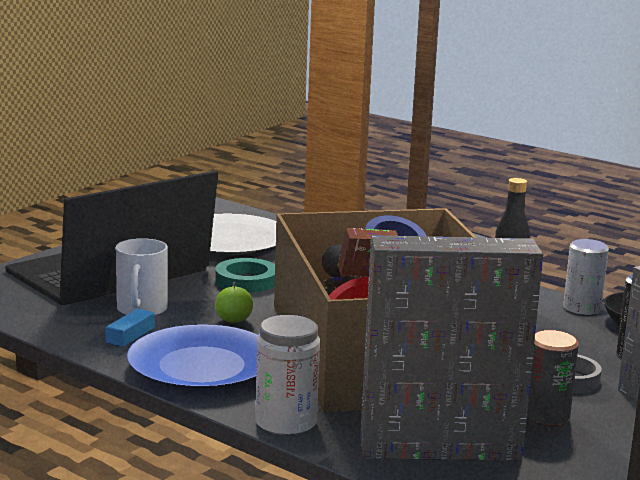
(1) distance camera the box seen at column 449, row 347
Solution: 1.53 m
(2) Please tell me the depth of the plate seen at column 196, row 355 as seen from the camera.
Solution: 1.86 m
(3) the depth at the spot at pixel column 357, row 28?
Solution: 3.97 m
(4) Let me know the depth of the can seen at column 585, row 277.
Solution: 2.06 m
(5) depth from camera for the spot at pixel column 341, row 389
Solution: 1.70 m
(6) If I'm looking through this camera, how far away is the spot at pixel column 103, row 248?
Solution: 2.05 m
(7) Depth reading at the spot at pixel column 84, row 235?
Solution: 2.01 m
(8) whether the spot at pixel column 330, row 445 is farther from the viewer than the spot at pixel column 602, row 252
Solution: No
